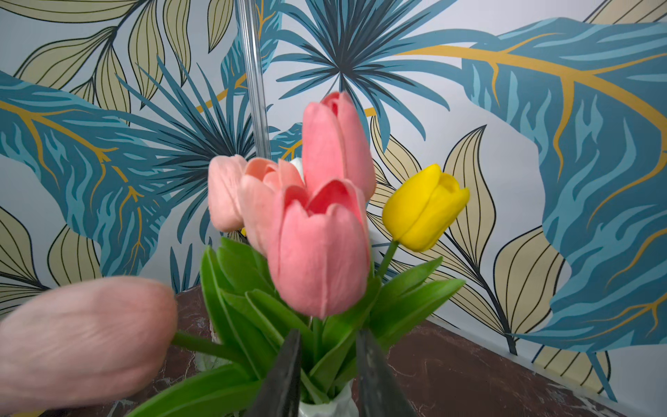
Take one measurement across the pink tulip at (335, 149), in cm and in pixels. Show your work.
True span ≈ 2.8 cm
Opposite edges: (302, 155), (368, 144)
Apparent span = √((368 - 302)² + (155 - 144)²) = 67 px
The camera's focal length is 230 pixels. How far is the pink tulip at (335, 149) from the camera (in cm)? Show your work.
Depth = focal length × true span / apparent span = 230 × 2.8 / 67 = 9.6 cm
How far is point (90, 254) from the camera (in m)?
0.494
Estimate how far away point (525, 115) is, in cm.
33.7
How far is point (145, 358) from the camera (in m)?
0.072
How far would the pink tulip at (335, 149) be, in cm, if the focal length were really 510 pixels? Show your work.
Depth = focal length × true span / apparent span = 510 × 2.8 / 67 = 21.3 cm
